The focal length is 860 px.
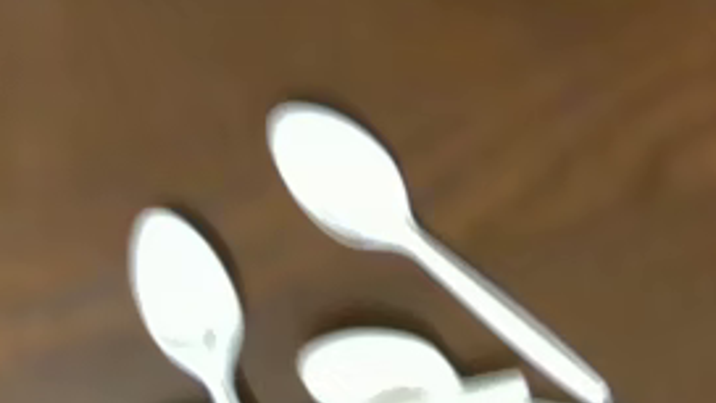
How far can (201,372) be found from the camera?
13.28 inches

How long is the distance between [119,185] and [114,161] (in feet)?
0.033

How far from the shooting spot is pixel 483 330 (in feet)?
1.155

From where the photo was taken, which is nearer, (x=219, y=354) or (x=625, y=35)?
(x=219, y=354)

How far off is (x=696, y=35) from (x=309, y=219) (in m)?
0.171

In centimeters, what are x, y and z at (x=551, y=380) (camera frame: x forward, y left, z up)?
(35.2, -7.5, -7.2)

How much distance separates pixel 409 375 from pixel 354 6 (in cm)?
15.1

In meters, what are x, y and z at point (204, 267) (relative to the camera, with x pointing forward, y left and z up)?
(0.343, 0.063, -0.027)

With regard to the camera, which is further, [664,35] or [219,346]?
[664,35]

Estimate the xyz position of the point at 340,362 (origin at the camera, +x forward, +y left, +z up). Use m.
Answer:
(0.338, 0.007, -0.064)

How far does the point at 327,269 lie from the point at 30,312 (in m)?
0.124

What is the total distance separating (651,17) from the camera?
370mm

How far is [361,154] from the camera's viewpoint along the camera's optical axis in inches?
13.75

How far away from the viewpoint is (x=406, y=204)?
0.353 metres

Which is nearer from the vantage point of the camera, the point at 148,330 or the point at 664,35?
the point at 148,330

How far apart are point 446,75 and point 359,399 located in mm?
135

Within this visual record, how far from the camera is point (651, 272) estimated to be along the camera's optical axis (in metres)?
0.360

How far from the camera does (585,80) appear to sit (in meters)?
0.366

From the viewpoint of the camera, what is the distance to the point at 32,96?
0.346 metres

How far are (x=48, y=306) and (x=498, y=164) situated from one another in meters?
0.193

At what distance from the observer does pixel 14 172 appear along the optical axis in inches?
13.47
